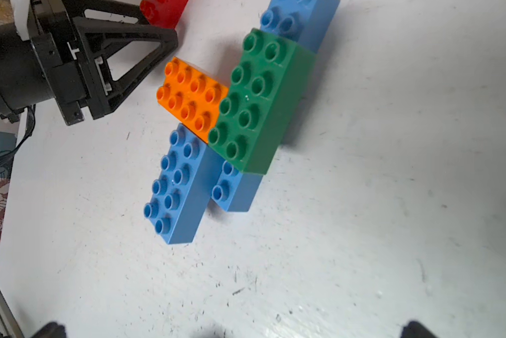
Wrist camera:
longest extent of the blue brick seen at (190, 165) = 0.061 m.
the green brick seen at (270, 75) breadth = 0.035 m.
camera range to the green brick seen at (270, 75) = 0.164 m.
